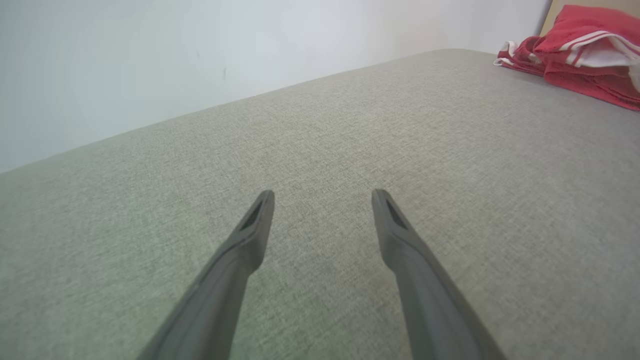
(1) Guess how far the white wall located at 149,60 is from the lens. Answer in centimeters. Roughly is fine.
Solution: 38 centimeters.
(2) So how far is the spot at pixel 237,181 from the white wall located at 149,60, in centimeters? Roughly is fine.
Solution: 38 centimeters.
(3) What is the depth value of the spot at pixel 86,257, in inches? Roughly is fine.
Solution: 5 inches.
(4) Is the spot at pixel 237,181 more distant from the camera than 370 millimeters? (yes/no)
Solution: No.
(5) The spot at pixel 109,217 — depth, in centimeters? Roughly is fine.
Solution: 14 centimeters.
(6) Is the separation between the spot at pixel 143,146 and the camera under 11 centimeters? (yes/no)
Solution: No.
